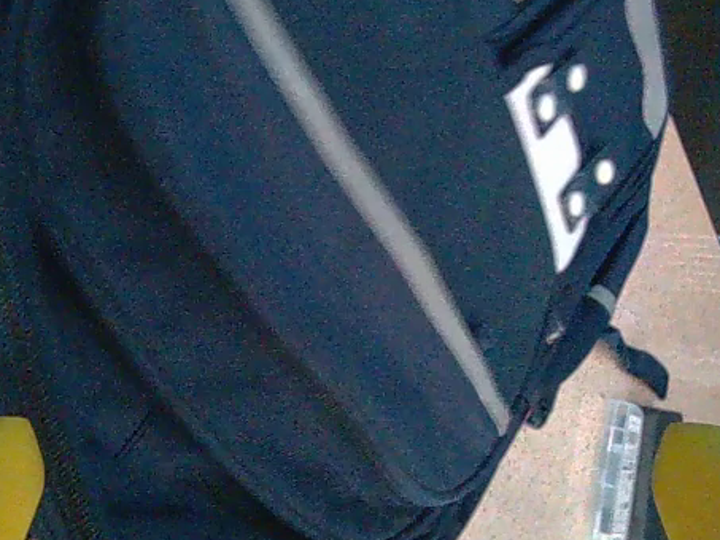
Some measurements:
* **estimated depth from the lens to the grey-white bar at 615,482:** 0.504 m
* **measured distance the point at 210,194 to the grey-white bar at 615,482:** 0.453 m
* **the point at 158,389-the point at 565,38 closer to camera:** The point at 158,389
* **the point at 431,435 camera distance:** 0.238 m
